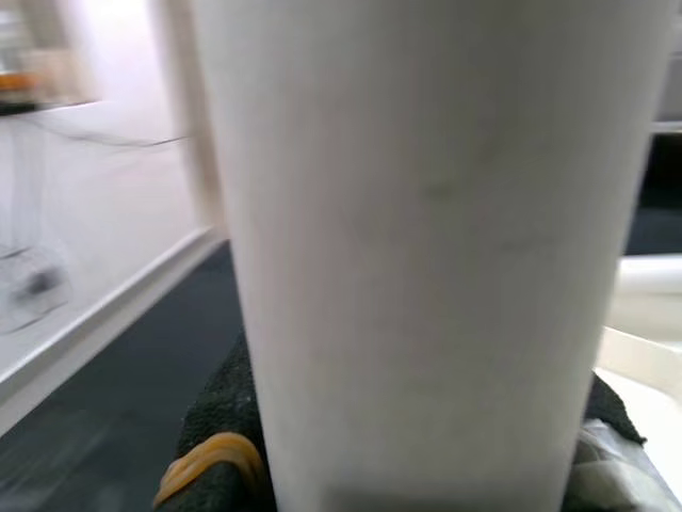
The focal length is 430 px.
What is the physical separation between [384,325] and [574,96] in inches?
1.15

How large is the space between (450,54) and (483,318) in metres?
0.03

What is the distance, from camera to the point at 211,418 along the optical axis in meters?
0.07

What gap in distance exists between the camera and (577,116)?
0.127ft

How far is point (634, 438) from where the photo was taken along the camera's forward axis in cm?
6.4

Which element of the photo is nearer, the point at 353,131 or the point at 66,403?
the point at 353,131

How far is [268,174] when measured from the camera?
0.04 meters

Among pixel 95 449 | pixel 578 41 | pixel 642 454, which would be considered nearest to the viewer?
pixel 578 41

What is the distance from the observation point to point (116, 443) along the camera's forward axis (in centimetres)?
25.5

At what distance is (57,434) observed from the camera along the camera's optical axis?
265 millimetres

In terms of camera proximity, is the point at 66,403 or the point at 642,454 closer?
the point at 642,454

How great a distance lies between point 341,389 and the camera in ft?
0.17

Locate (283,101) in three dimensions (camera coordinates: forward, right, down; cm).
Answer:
(4.1, -0.5, -1.4)

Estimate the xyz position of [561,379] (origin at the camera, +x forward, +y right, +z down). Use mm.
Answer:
(52, 27, 16)

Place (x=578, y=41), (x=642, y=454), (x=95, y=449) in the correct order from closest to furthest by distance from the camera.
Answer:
1. (x=578, y=41)
2. (x=642, y=454)
3. (x=95, y=449)

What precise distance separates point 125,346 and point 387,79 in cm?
36.4

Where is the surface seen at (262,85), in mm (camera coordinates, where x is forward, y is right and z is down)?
(42, -7, -16)

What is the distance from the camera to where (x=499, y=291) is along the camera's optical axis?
4.5cm

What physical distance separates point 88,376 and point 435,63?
35.5 cm

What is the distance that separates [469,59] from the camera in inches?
1.45

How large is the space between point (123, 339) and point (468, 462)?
0.36 m

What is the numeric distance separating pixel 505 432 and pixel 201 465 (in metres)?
0.04
